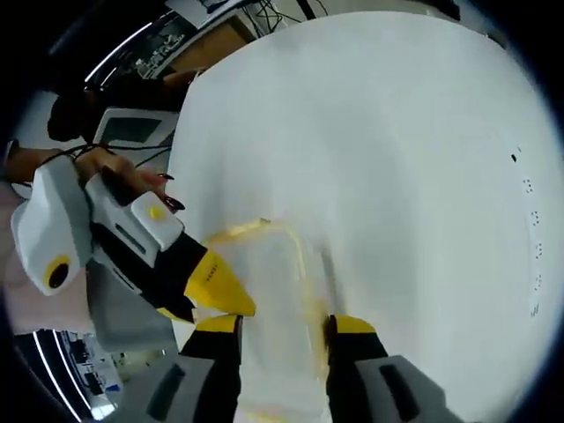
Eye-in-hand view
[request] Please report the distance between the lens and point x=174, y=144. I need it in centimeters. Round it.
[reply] Approx. 32 centimeters
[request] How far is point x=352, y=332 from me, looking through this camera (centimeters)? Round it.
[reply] Approx. 8 centimeters
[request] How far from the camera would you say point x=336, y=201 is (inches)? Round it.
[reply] Approx. 7 inches
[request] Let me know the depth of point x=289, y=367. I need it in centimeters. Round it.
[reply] Approx. 17 centimeters
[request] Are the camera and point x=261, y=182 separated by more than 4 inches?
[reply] Yes
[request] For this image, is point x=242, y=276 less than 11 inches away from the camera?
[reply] Yes
